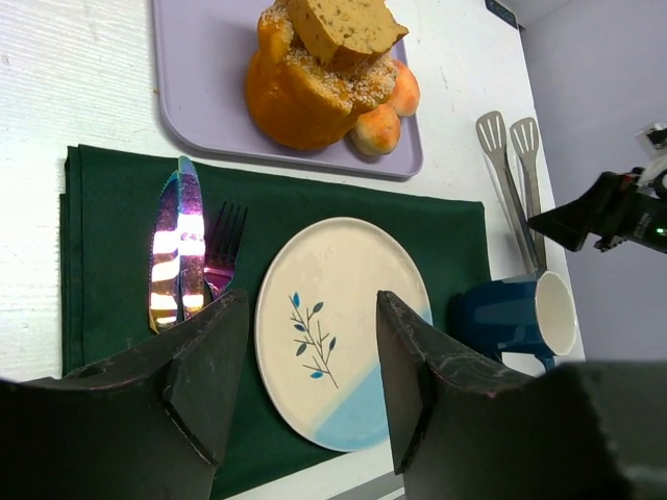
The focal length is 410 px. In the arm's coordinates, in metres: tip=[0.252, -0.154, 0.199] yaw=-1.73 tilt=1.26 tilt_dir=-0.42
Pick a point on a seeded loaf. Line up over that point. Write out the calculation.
Seeded loaf: at (348, 33)
Where the gripper would land: (164, 334)
Gap right in the image ≈ 0.072 m
Gap up in the image ≈ 0.210 m
Image right, in the arm's axes = (cos(yaw), sin(yaw)) = (cos(-1.73), sin(-1.73)) = (-0.159, -0.987)
Image up, in the arm's axes = (-sin(yaw), cos(yaw)) = (0.987, -0.159)
Move = gap right × image right + gap up × image up = 0.072 × (-0.159, -0.987) + 0.210 × (0.987, -0.159) = (0.196, -0.104) m
New position = tip + move = (0.252, -0.154) + (0.196, -0.104) = (0.448, -0.258) m
Distance to move = √(0.196² + (-0.104)²) = 0.222 m
Lined up before the move (within 0.02 m)? 0.222 ≥ 0.02, so no
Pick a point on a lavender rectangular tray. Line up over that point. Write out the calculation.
Lavender rectangular tray: at (204, 36)
Where the gripper would land: (164, 334)
Gap right in the image ≈ 0.007 m
Gap up in the image ≈ 0.261 m
Image right, in the arm's axes = (cos(yaw), sin(yaw)) = (cos(-1.73), sin(-1.73)) = (-0.159, -0.987)
Image up, in the arm's axes = (-sin(yaw), cos(yaw)) = (0.987, -0.159)
Move = gap right × image right + gap up × image up = 0.007 × (-0.159, -0.987) + 0.261 × (0.987, -0.159) = (0.256, -0.048) m
New position = tip + move = (0.252, -0.154) + (0.256, -0.048) = (0.508, -0.202) m
Distance to move = √(0.256² + (-0.048)²) = 0.260 m
Lined up before the move (within 0.02 m)? 0.260 ≥ 0.02, so no
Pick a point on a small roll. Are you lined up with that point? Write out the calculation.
Small roll: at (376, 132)
Where the gripper would land: (164, 334)
Gap right in the image ≈ 0.180 m
Gap up in the image ≈ 0.212 m
Image right, in the arm's axes = (cos(yaw), sin(yaw)) = (cos(-1.73), sin(-1.73)) = (-0.159, -0.987)
Image up, in the arm's axes = (-sin(yaw), cos(yaw)) = (0.987, -0.159)
Move = gap right × image right + gap up × image up = 0.180 × (-0.159, -0.987) + 0.212 × (0.987, -0.159) = (0.181, -0.211) m
New position = tip + move = (0.252, -0.154) + (0.181, -0.211) = (0.433, -0.365) m
Distance to move = √(0.181² + (-0.211)²) = 0.278 m
Lined up (within 0.02 m)? 0.278 ≥ 0.02, so no
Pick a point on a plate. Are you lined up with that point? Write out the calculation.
Plate: at (316, 343)
Where the gripper would land: (164, 334)
Gap right in the image ≈ 0.128 m
Gap up in the image ≈ 0.000 m
Image right, in the arm's axes = (cos(yaw), sin(yaw)) = (cos(-1.73), sin(-1.73)) = (-0.159, -0.987)
Image up, in the arm's axes = (-sin(yaw), cos(yaw)) = (0.987, -0.159)
Move = gap right × image right + gap up × image up = 0.128 × (-0.159, -0.987) + 0.000 × (0.987, -0.159) = (-0.020, -0.126) m
New position = tip + move = (0.252, -0.154) + (-0.020, -0.126) = (0.232, -0.280) m
Distance to move = √((-0.020)² + (-0.126)²) = 0.128 m
Lined up (within 0.02 m)? 0.128 ≥ 0.02, so no
